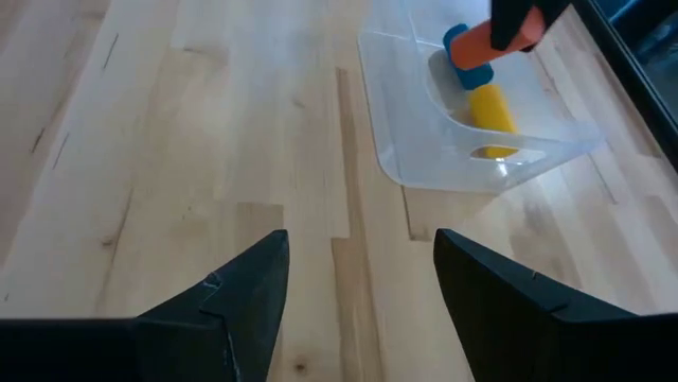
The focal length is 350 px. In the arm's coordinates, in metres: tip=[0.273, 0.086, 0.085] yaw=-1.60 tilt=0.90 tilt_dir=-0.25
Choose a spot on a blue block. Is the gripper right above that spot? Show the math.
Blue block: at (474, 77)
Where the gripper would land: (308, 310)
Error right in the picture ≈ 0.144 m
Error up in the picture ≈ 0.211 m
Picture right, in the arm's axes = (cos(yaw), sin(yaw)) = (cos(-1.60), sin(-1.60)) = (-0.029, -1.000)
Picture up, in the arm's axes = (-sin(yaw), cos(yaw)) = (1.000, -0.029)
Move = error right × picture right + error up × picture up = 0.144 × (-0.029, -1.000) + 0.211 × (1.000, -0.029) = (0.207, -0.150) m
Goal = tip + move = (0.273, 0.086) + (0.207, -0.150) = (0.480, -0.064) m
Length of the move = √(0.207² + (-0.150)²) = 0.256 m
Lined up (within 0.02 m)? 0.256 ≥ 0.02, so no
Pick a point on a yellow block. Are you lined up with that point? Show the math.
Yellow block: at (491, 111)
Where the gripper would land: (308, 310)
Error right in the picture ≈ 0.148 m
Error up in the picture ≈ 0.167 m
Picture right, in the arm's axes = (cos(yaw), sin(yaw)) = (cos(-1.60), sin(-1.60)) = (-0.029, -1.000)
Picture up, in the arm's axes = (-sin(yaw), cos(yaw)) = (1.000, -0.029)
Move = error right × picture right + error up × picture up = 0.148 × (-0.029, -1.000) + 0.167 × (1.000, -0.029) = (0.163, -0.153) m
Goal = tip + move = (0.273, 0.086) + (0.163, -0.153) = (0.436, -0.067) m
Length of the move = √(0.163² + (-0.153)²) = 0.224 m
Lined up (within 0.02 m)? 0.224 ≥ 0.02, so no
